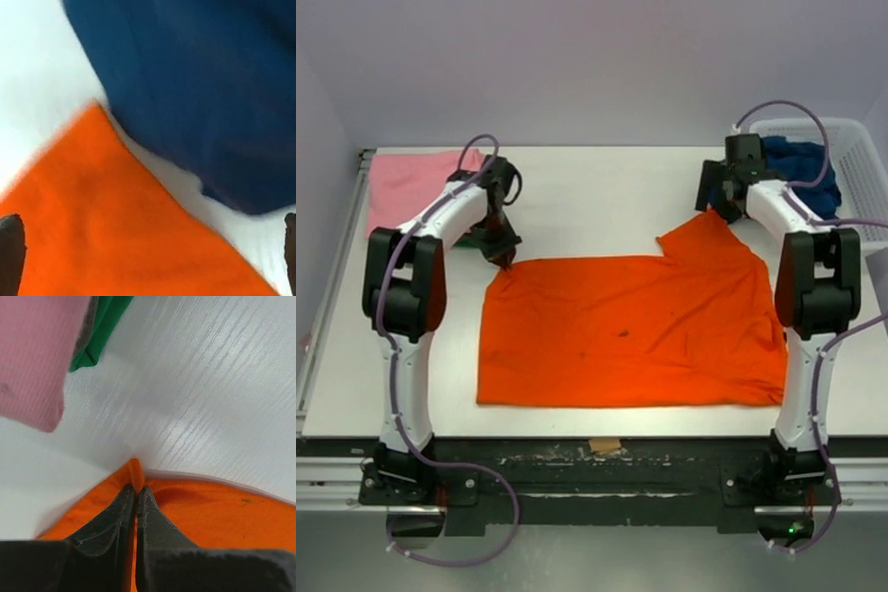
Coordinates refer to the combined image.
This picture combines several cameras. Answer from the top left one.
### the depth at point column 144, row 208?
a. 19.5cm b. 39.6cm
a. 19.5cm

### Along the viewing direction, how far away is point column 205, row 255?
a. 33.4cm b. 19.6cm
b. 19.6cm

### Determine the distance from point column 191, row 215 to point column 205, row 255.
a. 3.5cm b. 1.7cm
b. 1.7cm

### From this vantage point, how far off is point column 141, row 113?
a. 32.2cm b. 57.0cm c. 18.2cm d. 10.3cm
c. 18.2cm

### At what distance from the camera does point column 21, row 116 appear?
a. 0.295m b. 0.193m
b. 0.193m

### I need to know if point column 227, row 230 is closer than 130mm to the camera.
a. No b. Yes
a. No

